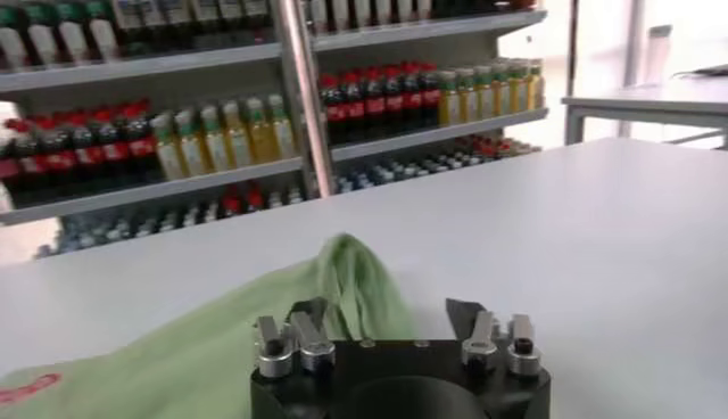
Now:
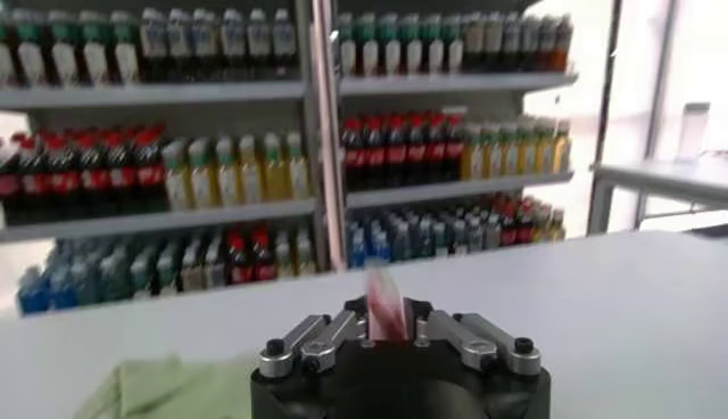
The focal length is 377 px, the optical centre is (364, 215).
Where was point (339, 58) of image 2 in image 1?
[310, 15]
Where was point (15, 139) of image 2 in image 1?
[8, 125]
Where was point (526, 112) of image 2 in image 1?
[500, 54]
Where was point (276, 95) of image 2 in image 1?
[253, 57]
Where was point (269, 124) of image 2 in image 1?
[250, 89]
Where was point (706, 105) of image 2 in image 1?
[669, 27]
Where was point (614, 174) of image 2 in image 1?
[584, 104]
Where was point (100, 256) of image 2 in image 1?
[105, 230]
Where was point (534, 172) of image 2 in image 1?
[510, 111]
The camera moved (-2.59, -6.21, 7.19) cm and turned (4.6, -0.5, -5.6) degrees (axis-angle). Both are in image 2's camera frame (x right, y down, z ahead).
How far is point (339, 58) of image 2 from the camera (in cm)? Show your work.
In image 1: (310, 15)
Lens distortion: small
Corrected for the turn = (310, 15) rotated by (-4.6, 0.5, 5.6) degrees = (333, 48)
Shift in y = 48 - 58 = -10 px
Pixels from centre = 48 - 215 = -167 px
Depth = (focal length * move down - pixels from centre * move ahead) / shift = (377 * (-6.21) - (-167) * 7.19) / (-10) = (-2341.17 - (-1200.73)) / (-10) = -1140.44 / (-10) = 114.0 cm
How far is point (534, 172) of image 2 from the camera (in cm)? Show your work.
In image 1: (510, 111)
Lens distortion: small
Corrected for the turn = (510, 111) rotated by (-4.6, 0.5, 5.6) degrees = (519, 157)
Shift in x = 519 - 534 = -15 px
Pixels from centre = 519 - 364 = 155 px
Depth = (focal length * move right - pixels from centre * move ahead) / shift = (377 * (-2.59) - 155 * 7.19) / (-15) = (-976.43 - 1114.45) / (-15) = -2090.88 / (-15) = 139.4 cm
